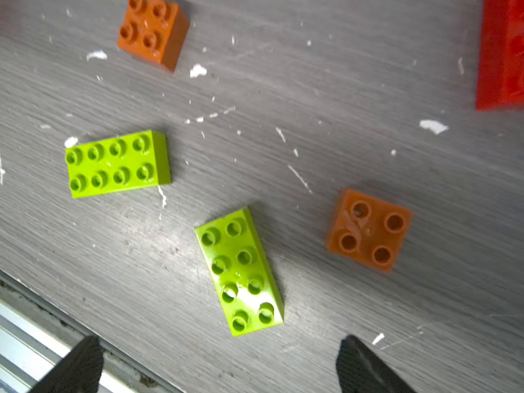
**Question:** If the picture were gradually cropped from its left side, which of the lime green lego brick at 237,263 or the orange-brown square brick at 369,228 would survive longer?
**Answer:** the orange-brown square brick

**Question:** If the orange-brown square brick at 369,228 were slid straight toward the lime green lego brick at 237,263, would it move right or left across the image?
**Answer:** left

